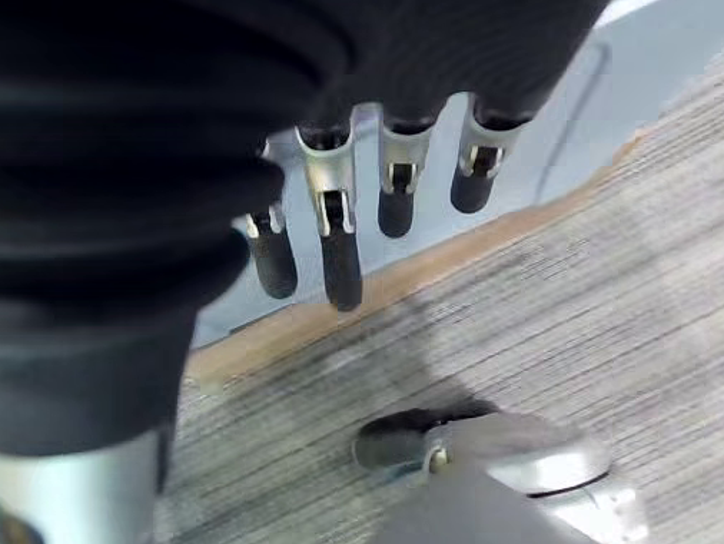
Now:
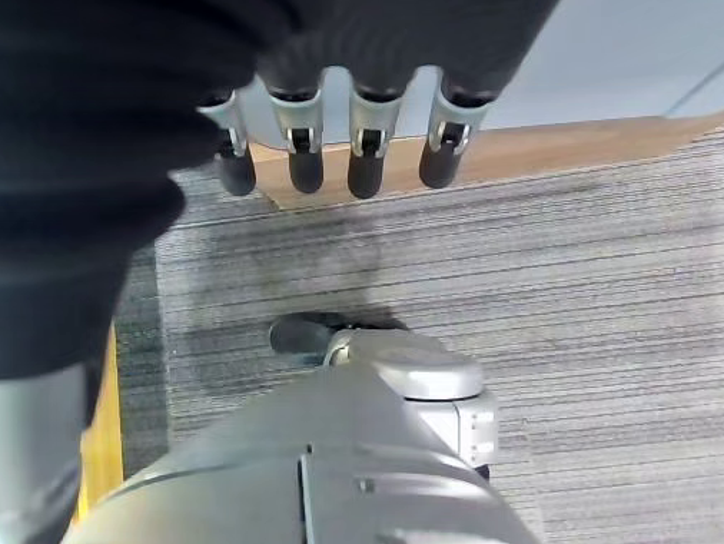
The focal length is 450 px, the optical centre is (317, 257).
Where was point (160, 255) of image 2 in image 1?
hidden
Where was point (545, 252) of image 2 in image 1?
[500, 334]
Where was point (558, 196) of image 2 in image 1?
[491, 275]
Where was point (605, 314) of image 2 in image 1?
[585, 380]
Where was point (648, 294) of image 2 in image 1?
[619, 346]
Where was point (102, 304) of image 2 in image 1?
on the gripper
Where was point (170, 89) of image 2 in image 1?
on the gripper
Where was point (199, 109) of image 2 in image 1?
on the gripper
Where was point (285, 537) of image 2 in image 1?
out of view
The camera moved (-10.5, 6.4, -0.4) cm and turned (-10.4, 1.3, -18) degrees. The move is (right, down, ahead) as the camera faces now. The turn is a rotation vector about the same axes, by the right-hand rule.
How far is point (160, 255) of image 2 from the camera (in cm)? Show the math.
Match in image 1: hidden, so can't triangulate
Estimated depth ≈ 63.1 cm
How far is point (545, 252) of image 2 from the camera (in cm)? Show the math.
Match in image 1: (500, 334)
Lens distortion: small
Without the rotation = (500, 334) rotated by (10.4, -1.3, 18) degrees = (465, 302)
Shift in x = 465 - 545 = -80 px
Pixels from centre = 465 - 317 = 148 px
Depth = (focal length · move right - pixels from centre · move ahead) / shift = (450 · (-10.5) - 148 · (-0.4)) / (-80) = (-4725 - (-59.2)) / (-80) = -4665.8 / (-80) = 58.3 cm
